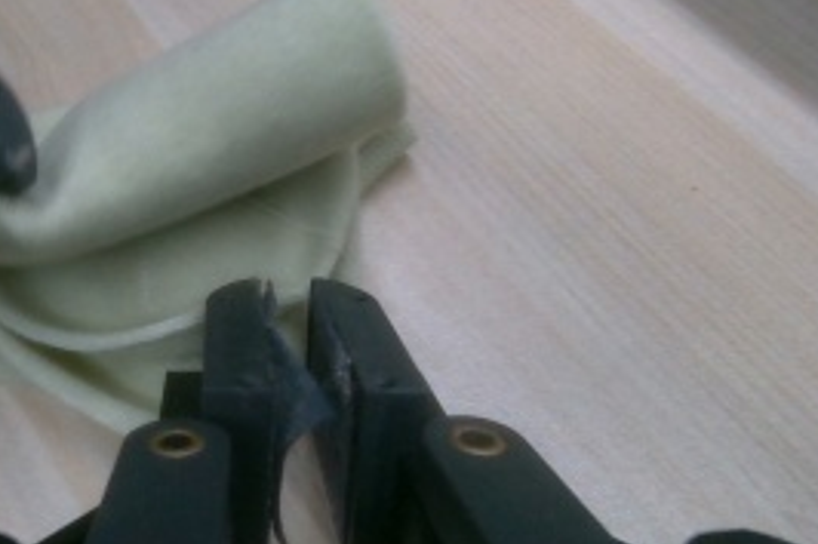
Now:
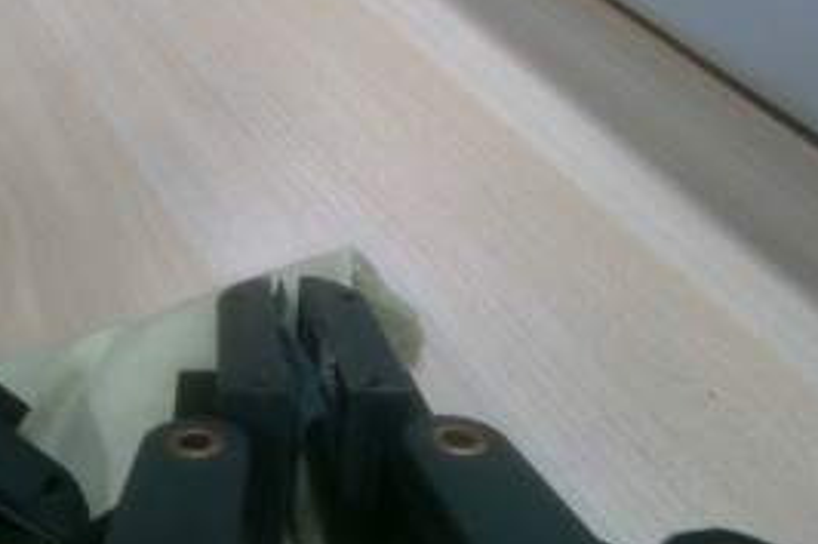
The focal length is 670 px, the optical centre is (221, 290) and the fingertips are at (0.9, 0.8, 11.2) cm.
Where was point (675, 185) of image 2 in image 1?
out of view
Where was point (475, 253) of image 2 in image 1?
[465, 69]
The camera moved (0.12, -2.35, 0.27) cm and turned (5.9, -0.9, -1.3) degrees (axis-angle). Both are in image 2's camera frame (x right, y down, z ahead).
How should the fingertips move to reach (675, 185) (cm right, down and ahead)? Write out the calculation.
Same point in image 1: out of view, so can't triangulate
Estimated depth ≈ 14.6 cm
Right of the camera = (x − centre x) × depth / focal length = (675 − 221) × 14.6 / 670 = 9.9 cm
Down from the camera = (y − centre y) × depth / focal length = (185 − 290) × 14.6 / 670 = -2.3 cm
Offset = (right, down, depth) − fingertips = (9.9, -2.3, 14.6) − (0.9, 0.8, 11.2) = (9.0, -3.1, 3.4) cm
Would closing now pinch that exact spot? no
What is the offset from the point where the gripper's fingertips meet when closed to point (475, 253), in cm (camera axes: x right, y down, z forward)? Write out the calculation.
Same point in image 1: (465, 69)
Lens distortion: small
Without the rotation = (465, 69) rotated by (-5.9, 0.9, 1.3) degrees = (474, 148)
Disparity in y = 148 − 253 = -105 px
Pixels from centre = 148 − 290 = -142 px
Depth = (focal length × move down − pixels from centre × move ahead) / disparity = (670 × (-2.35) − (-142) × 0.27) / (-105) = (-1574.5 − (-38.34)) / (-105) = -1536.16 / (-105) = 14.6 cm
Right of the camera = (x − centre x) × depth / focal length = (475 − 221) × 14.6 / 670 = 5.5 cm
Down from the camera = (y − centre y) × depth / focal length = (253 − 290) × 14.6 / 670 = -0.8 cm
Offset = (right, down, depth) − fingertips = (5.5, -0.8, 14.6) − (0.9, 0.8, 11.2) = (4.6, -1.6, 3.4) cm
Would closing now pinch that exact spot? no
